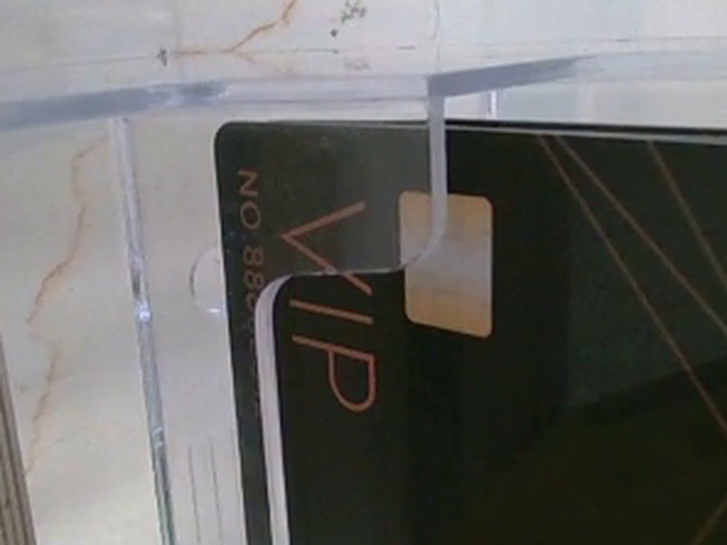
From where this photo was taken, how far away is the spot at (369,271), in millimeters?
80 mm
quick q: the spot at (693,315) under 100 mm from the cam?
yes
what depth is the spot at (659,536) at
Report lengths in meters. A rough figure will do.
0.08 m
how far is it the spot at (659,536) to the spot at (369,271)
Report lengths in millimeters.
31 mm
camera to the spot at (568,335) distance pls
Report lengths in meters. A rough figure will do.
0.08 m
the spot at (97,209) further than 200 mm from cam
no
